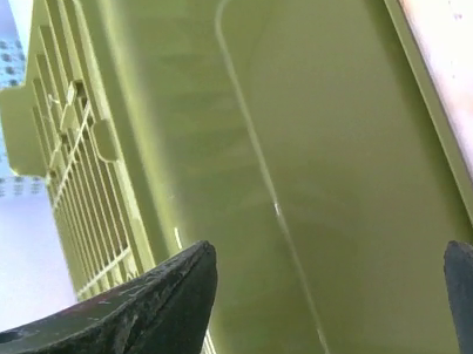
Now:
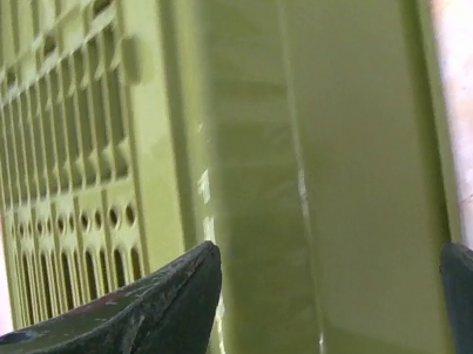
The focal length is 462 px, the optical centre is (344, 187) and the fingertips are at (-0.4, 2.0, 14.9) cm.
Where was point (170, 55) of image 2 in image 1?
[128, 129]
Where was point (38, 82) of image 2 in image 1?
[68, 176]
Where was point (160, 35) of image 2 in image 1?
[111, 112]
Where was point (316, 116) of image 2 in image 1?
[289, 147]
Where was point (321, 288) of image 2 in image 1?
[319, 307]
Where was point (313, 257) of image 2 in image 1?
[306, 279]
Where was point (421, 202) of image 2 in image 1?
[436, 204]
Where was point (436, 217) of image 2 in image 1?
[458, 215]
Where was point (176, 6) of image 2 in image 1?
[124, 84]
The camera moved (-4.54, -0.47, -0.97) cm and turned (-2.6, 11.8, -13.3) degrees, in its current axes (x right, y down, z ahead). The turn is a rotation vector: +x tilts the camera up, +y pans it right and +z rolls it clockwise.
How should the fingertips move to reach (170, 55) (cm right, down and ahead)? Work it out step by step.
Same point in image 1: (128, 129)
Lens distortion: small
Without the rotation = (128, 129) rotated by (2.6, -11.8, 13.3) degrees = (21, 32)
Parallax in x = 21 - 170 = -149 px
Pixels from centre = 21 - 344 = -323 px
Depth = (focal length × move right - pixels from centre × move ahead) / parallax = (462 × (-4.54) - (-323) × (-0.97)) / (-149) = (-2097.48 - 313.31) / (-149) = -2410.79 / (-149) = 16.2 cm
Right of the camera = (x - centre x) × depth / focal length = (170 - 344) × 16.2 / 462 = -6.1 cm
Down from the camera = (y - centre y) × depth / focal length = (55 - 187) × 16.2 / 462 = -4.6 cm
From the fingertips = (right, down, depth) - fingertips = (-6.1, -4.6, 16.2) - (-0.4, 2.0, 14.9) = (-5.7, -6.6, 1.3) cm
Between the fingers? no
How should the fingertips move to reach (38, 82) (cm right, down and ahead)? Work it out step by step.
Same point in image 1: (68, 176)
Lens distortion: small
Without the rotation = (68, 176) rotated by (2.6, -11.8, 13.3) degrees = (-68, 65)
Parallax in x = -68 - 38 = -106 px
Pixels from centre = -68 - 344 = -412 px
Depth = (focal length × move right - pixels from centre × move ahead) / parallax = (462 × (-4.54) - (-412) × (-0.97)) / (-106) = (-2097.48 - 399.64) / (-106) = -2497.12 / (-106) = 23.6 cm
Right of the camera ≈ -15.9 cm
Down from the camera ≈ -5.5 cm
From the fingertips = (right, down, depth) - fingertips = (-15.9, -5.5, 23.6) - (-0.4, 2.0, 14.9) = (-15.5, -7.5, 8.7) cm
Between the fingers? no
